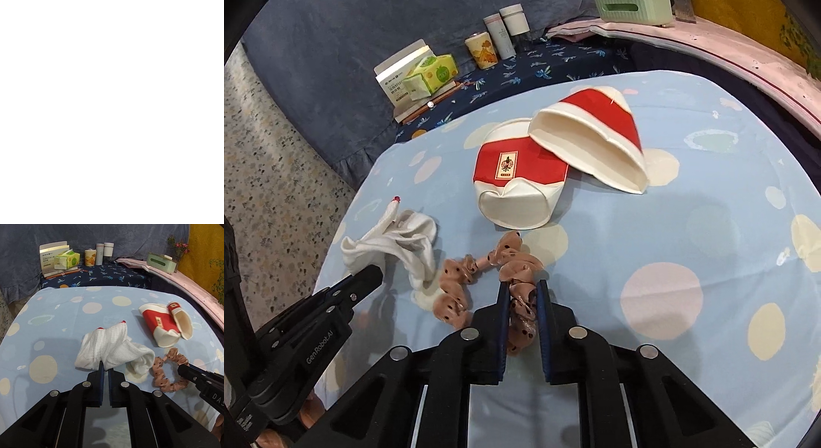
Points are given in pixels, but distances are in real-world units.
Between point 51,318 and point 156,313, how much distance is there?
233 millimetres

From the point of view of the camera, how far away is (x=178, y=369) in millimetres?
141

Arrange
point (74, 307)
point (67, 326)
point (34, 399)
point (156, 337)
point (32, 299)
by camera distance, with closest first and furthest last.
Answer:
point (34, 399) → point (156, 337) → point (67, 326) → point (74, 307) → point (32, 299)

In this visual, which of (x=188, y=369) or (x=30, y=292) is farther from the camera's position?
(x=30, y=292)

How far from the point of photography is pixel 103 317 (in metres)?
0.22

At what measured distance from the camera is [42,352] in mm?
153

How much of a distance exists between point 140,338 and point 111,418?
0.15 metres

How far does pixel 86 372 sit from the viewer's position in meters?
0.14

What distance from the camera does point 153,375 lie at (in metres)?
0.15

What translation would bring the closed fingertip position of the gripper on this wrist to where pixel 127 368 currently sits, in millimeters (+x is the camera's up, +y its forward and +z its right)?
(-13, 23, 31)

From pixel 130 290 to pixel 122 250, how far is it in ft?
2.32

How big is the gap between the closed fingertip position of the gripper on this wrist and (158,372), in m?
0.08

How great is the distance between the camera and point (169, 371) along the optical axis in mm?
155

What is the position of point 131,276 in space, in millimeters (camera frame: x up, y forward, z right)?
(362, 570, 123)

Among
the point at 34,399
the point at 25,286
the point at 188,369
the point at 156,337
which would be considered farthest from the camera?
the point at 25,286

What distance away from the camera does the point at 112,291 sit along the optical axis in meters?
0.31

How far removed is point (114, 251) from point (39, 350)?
3.082 ft

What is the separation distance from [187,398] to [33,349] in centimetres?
28.5

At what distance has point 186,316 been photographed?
0.18 meters

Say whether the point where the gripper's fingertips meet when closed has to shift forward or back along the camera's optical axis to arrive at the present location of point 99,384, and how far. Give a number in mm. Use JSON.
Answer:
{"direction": "back", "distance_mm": 53}

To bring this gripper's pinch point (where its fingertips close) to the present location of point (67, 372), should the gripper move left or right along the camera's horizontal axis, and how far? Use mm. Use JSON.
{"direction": "left", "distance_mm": 56}

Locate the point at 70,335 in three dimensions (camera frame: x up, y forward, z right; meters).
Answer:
(0.001, 0.185, -0.075)

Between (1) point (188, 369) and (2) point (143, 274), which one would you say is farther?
(2) point (143, 274)

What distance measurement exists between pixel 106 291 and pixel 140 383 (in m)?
0.27

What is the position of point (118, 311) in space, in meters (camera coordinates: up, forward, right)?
(0.056, 0.241, 0.015)

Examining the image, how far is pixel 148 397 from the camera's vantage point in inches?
2.60
